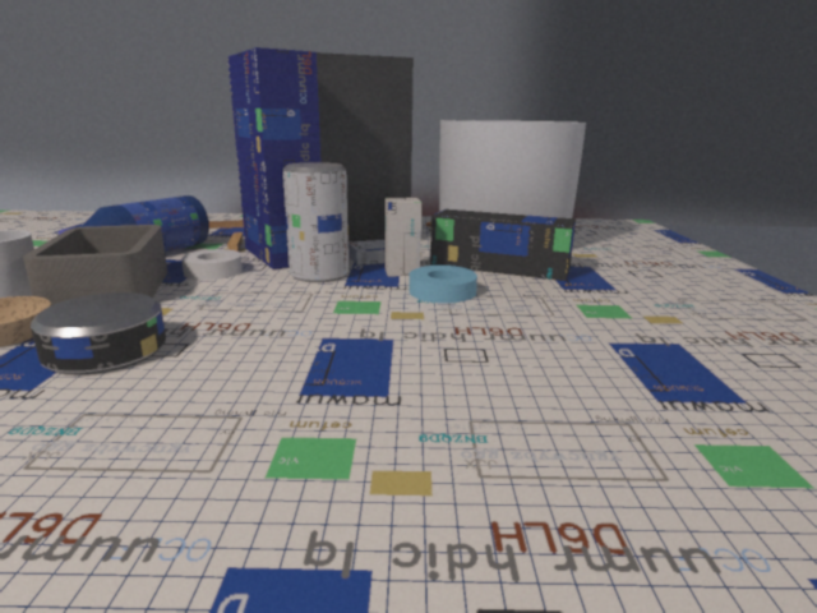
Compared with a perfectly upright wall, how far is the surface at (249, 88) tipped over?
0°
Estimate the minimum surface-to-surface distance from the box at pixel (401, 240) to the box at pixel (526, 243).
24 mm
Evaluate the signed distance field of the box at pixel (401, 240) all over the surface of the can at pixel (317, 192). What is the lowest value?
44 mm
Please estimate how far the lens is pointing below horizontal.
20°
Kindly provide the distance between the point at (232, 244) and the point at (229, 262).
111 mm
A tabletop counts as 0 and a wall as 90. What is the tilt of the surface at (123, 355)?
90°
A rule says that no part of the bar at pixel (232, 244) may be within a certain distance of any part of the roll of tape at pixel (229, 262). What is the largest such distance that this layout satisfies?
55 mm
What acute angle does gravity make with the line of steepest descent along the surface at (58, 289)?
0°
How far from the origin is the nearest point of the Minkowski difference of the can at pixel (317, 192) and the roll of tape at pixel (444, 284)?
80 mm
